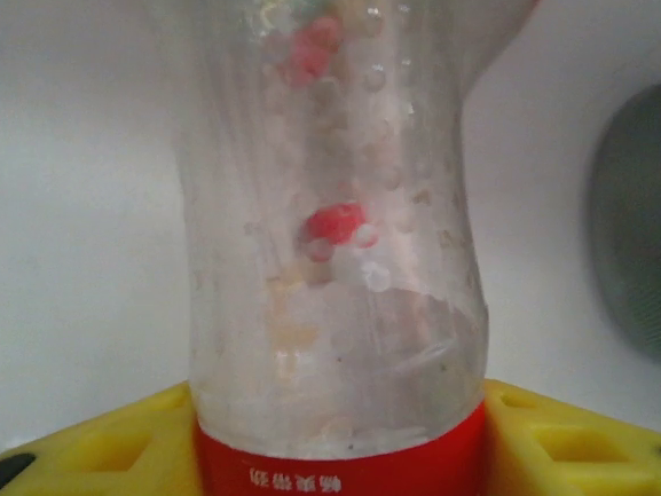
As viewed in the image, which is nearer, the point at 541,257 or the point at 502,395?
the point at 502,395

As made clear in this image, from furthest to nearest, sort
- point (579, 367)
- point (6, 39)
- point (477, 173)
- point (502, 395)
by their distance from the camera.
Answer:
point (579, 367) > point (477, 173) > point (6, 39) > point (502, 395)

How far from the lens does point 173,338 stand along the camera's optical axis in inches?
8.17

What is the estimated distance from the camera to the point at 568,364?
0.284 meters

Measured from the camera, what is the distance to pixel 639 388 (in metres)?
0.304

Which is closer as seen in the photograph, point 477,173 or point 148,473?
point 148,473

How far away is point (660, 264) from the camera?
25.9 centimetres

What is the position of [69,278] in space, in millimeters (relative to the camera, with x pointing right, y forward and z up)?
(-112, 194, -13)

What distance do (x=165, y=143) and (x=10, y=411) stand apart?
0.424 ft

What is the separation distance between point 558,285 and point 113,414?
27.1 cm

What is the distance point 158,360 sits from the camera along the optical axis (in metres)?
0.206

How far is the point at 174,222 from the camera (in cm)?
20.7

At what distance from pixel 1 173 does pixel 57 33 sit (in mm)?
64

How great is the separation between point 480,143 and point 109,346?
22.1 centimetres

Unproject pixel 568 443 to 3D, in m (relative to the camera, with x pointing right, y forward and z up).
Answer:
(0.038, 0.071, -0.031)

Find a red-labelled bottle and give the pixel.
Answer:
(338, 307)

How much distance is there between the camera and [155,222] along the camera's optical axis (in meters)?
0.204

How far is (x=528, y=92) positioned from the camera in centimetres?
27.1
